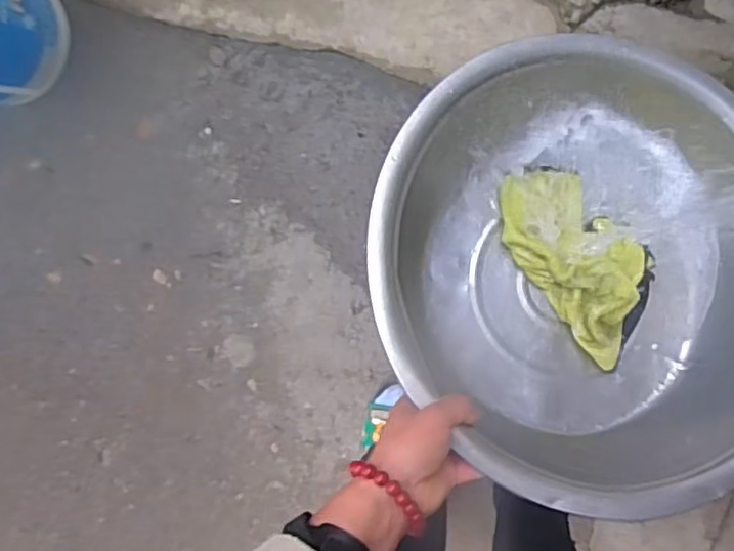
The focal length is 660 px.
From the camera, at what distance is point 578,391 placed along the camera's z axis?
2.144ft

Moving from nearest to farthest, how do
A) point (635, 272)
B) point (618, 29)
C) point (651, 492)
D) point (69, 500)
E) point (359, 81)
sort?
point (651, 492) < point (635, 272) < point (618, 29) < point (359, 81) < point (69, 500)

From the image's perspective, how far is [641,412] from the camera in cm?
64.3

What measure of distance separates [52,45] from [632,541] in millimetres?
1254

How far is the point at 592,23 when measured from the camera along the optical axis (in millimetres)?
950

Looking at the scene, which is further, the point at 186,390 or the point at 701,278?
the point at 186,390

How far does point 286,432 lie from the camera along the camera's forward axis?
118.9cm

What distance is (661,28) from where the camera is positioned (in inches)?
35.81

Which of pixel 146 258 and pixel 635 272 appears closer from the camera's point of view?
pixel 635 272

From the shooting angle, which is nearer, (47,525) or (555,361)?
(555,361)

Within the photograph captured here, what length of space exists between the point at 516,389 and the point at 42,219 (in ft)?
3.161

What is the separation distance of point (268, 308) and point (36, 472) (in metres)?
0.513

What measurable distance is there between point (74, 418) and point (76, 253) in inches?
11.13

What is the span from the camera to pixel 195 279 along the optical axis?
46.80 inches

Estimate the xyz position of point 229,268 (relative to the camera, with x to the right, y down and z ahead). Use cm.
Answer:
(-22.3, -1.2, 117.5)

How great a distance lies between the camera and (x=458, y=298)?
660 mm

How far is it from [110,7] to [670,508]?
1.151 m

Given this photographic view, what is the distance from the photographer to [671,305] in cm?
67.4

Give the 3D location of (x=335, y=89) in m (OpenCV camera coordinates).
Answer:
(-0.047, -0.310, 1.120)

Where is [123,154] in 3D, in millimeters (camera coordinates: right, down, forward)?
(-414, -214, 1239)

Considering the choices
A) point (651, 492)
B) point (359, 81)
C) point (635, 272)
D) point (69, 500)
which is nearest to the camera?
point (651, 492)

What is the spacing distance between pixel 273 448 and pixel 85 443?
13.01 inches

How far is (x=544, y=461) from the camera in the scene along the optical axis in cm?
64.4
